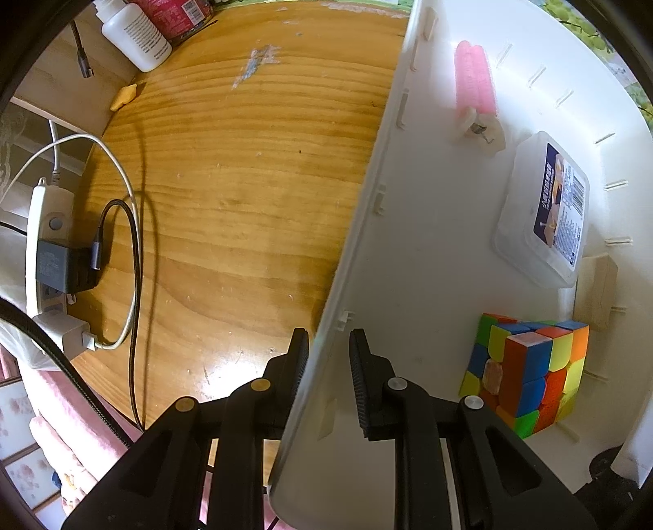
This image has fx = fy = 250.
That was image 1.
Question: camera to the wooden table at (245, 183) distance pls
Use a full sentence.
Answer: The estimated depth of the wooden table at (245, 183) from the camera is 0.173 m.

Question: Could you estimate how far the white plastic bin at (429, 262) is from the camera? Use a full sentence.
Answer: Along the camera's viewing axis, the white plastic bin at (429, 262) is 0.136 m out.

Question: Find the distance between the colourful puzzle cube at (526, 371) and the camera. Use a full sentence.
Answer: The depth of the colourful puzzle cube at (526, 371) is 0.078 m.

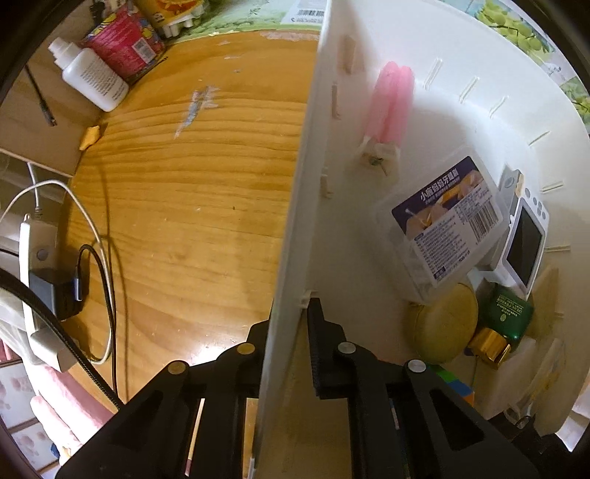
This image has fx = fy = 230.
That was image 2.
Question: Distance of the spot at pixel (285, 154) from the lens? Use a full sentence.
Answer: Looking through the camera, the spot at pixel (285, 154) is about 0.187 m away.

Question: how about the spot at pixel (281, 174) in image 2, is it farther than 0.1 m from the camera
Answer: yep

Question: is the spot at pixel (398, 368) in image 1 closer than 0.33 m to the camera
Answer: yep

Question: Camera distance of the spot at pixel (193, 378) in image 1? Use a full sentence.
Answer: The spot at pixel (193, 378) in image 1 sits 0.177 m from the camera.

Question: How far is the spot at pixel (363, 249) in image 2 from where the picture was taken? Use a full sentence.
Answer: The spot at pixel (363, 249) in image 2 lies at roughly 0.170 m from the camera.

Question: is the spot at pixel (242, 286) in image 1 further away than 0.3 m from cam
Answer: nope

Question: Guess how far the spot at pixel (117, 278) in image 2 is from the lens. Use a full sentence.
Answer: The z-distance from the camera to the spot at pixel (117, 278) in image 2 is 0.194 m.

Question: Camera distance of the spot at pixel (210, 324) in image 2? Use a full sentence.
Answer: The image puts the spot at pixel (210, 324) in image 2 at a depth of 0.182 m.

